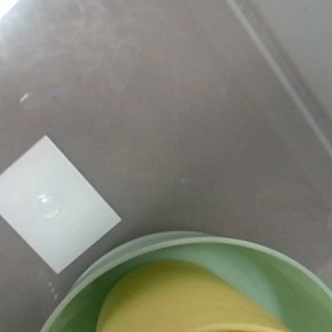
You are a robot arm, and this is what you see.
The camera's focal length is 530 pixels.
From the image, the width of the white sticker at (x=51, y=201) is estimated at 45 millimeters.
